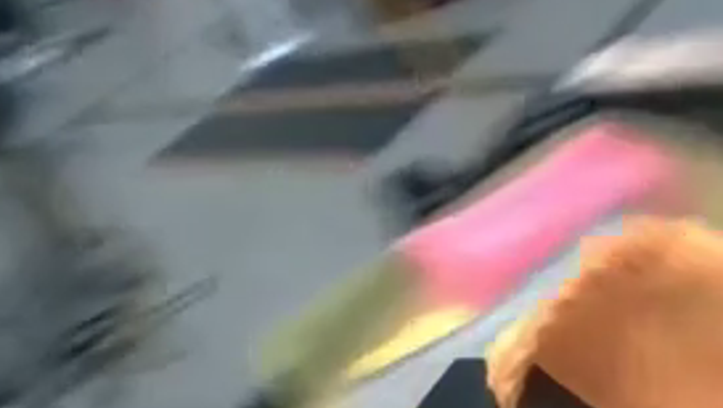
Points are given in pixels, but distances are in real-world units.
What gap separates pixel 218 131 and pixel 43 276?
3.538ft

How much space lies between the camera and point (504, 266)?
0.451m

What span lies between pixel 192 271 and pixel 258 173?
0.588 m

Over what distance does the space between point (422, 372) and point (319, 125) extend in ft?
10.284

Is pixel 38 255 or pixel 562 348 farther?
pixel 38 255

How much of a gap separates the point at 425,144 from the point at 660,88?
232.8 centimetres

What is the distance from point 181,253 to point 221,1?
217.4 centimetres

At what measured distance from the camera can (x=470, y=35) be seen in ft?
11.848

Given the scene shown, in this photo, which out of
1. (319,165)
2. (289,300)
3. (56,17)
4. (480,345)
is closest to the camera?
(480,345)

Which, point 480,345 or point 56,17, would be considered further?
point 56,17

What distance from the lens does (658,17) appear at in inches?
116.73

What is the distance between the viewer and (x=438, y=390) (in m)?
0.094

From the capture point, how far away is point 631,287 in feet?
0.339

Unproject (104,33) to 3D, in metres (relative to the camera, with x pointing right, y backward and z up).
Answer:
(-1.311, -4.560, 0.873)

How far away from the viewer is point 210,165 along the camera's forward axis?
11.931 ft

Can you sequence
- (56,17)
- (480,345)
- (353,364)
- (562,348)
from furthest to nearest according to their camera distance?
1. (56,17)
2. (353,364)
3. (480,345)
4. (562,348)

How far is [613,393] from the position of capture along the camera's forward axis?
103 millimetres

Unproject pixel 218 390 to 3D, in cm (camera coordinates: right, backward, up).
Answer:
(-36.9, -224.6, -49.0)

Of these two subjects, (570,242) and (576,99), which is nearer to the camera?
(570,242)

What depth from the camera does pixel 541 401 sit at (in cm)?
8.9

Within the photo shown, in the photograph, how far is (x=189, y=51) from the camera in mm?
4750

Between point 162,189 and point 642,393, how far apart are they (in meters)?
3.608

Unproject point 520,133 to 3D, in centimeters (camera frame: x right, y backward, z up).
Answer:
(12.6, -67.1, 5.4)
